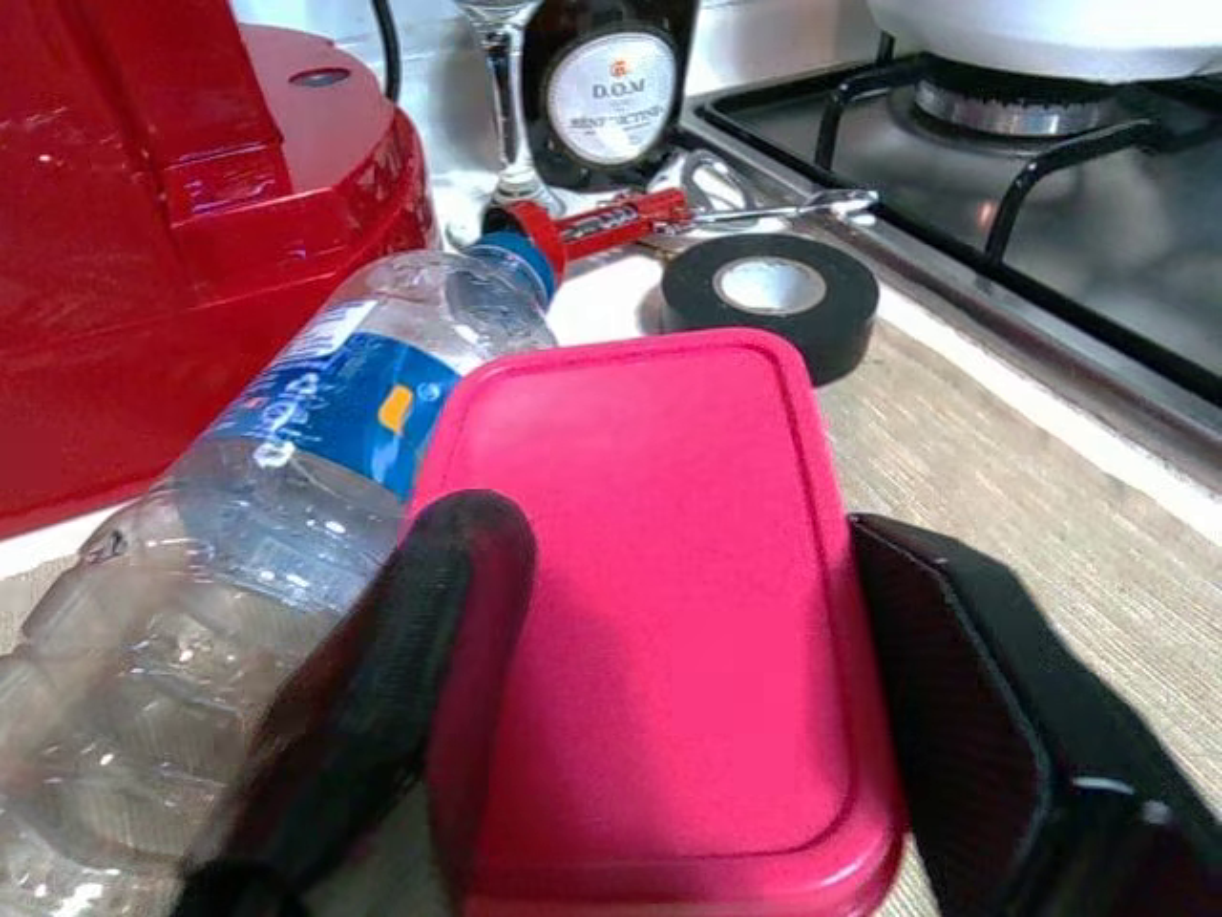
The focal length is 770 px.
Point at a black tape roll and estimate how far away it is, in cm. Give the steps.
Location: (770, 295)
Edge pixels: (672, 261), (868, 330)
Span in the image = √((868 - 672)² + (330 - 261)²) = 208 px
Actual span ≈ 7.4 cm
Depth = focal length · actual span / span in the image = 770 · 7.4 / 208 = 27.4 cm
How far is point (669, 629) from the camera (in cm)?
9.7
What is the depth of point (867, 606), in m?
0.096
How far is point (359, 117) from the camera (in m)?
0.252
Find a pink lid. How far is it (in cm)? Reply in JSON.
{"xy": [659, 574], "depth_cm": 10.5}
